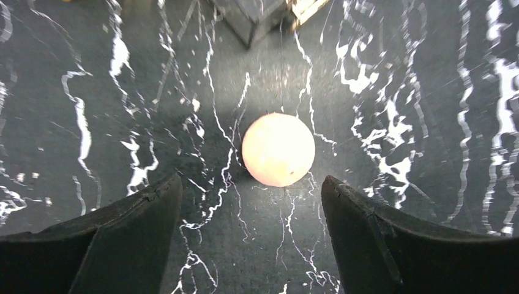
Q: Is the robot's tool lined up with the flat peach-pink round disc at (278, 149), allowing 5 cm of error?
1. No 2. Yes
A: 2
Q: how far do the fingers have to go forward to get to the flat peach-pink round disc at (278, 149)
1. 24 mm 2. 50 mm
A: 2
